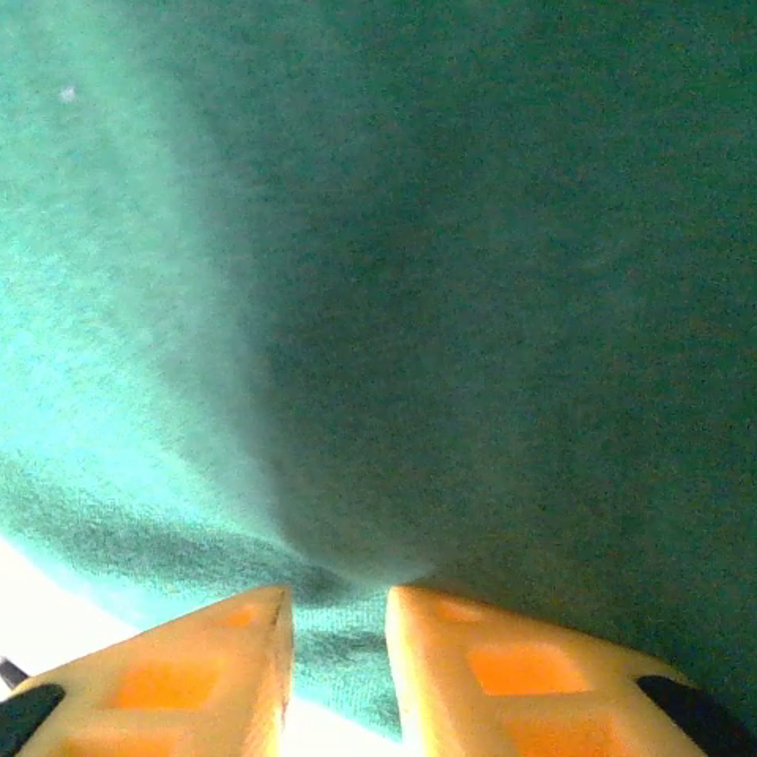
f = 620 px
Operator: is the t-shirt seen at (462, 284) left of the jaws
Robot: no
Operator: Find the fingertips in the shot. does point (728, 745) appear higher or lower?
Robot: lower
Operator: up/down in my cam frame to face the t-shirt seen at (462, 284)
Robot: up
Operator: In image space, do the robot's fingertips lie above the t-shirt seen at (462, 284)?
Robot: no
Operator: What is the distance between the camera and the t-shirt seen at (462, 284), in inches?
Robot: ~2.6 inches
